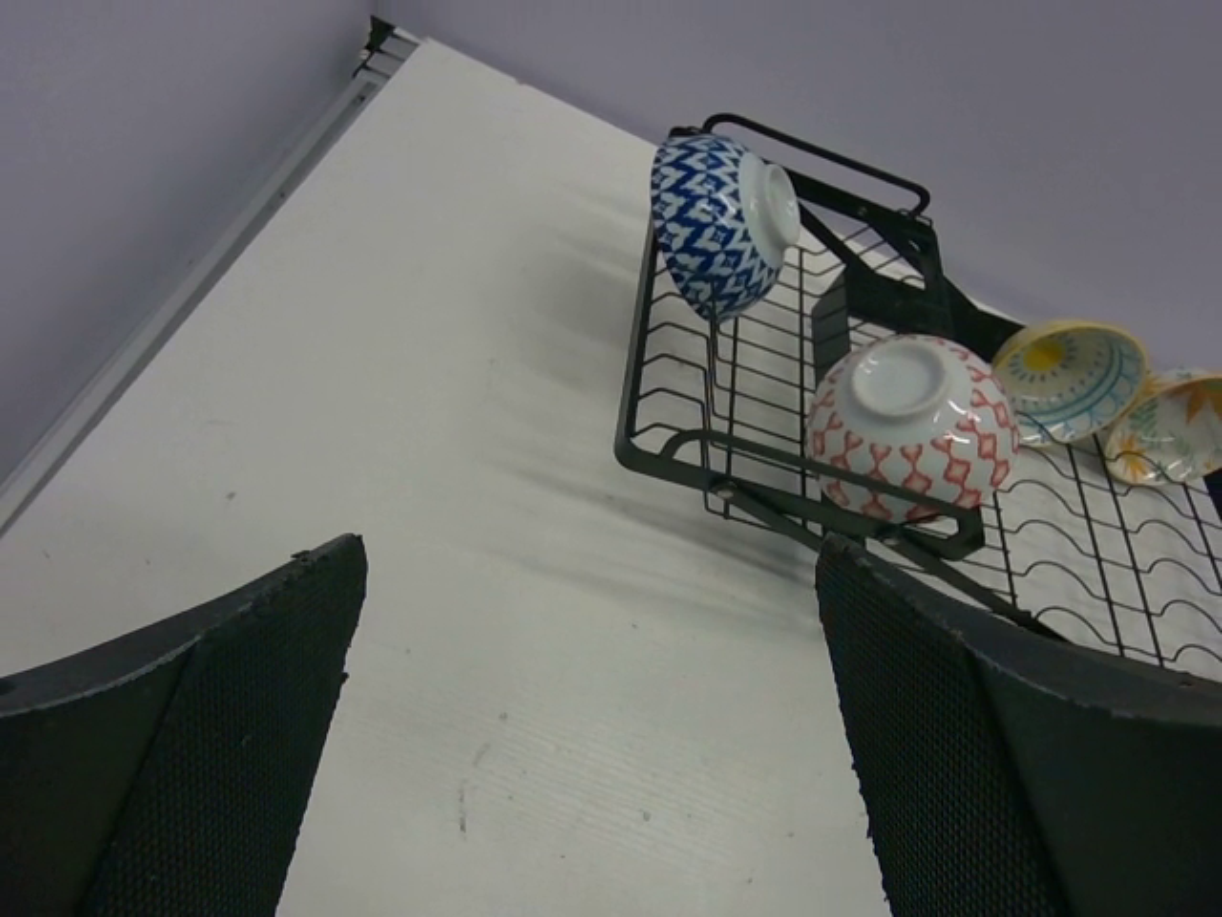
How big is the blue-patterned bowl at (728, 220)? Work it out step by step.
True size ≈ 10.1 cm
Opposite edges: (716, 136), (738, 314)
Apparent size = sqrt((738 - 716)^2 + (314 - 136)^2) = 179 px
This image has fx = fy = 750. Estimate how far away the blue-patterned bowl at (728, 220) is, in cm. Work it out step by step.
Depth = focal length * true size / apparent size = 750 * 10.1 / 179 = 42.3 cm
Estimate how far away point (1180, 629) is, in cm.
56.5
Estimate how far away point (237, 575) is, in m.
0.394
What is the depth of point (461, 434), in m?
0.476
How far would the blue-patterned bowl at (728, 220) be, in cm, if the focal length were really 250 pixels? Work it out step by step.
Depth = focal length * true size / apparent size = 250 * 10.1 / 179 = 14.1 cm
